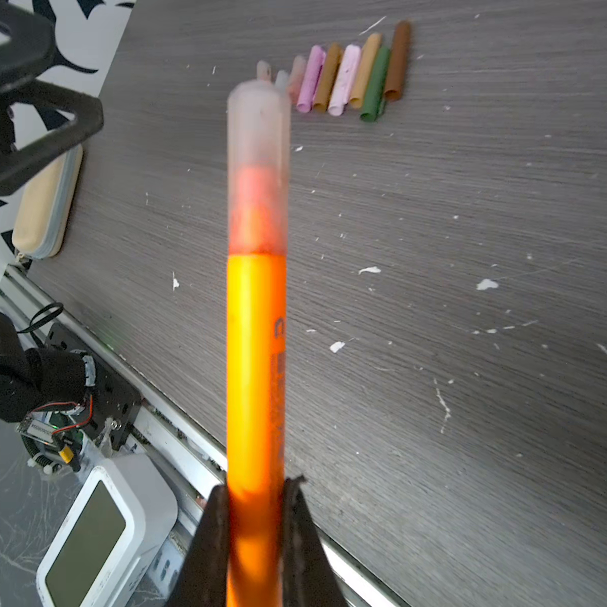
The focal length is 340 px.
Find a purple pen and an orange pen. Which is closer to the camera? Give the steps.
Purple pen: at (314, 64), depth ~ 31.6 cm
Orange pen: at (257, 102), depth ~ 7.8 cm
Compare the depths: 7.8 < 31.6
Closer to the camera: orange pen
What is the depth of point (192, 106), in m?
0.416
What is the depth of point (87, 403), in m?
0.381
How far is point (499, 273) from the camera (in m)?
0.218
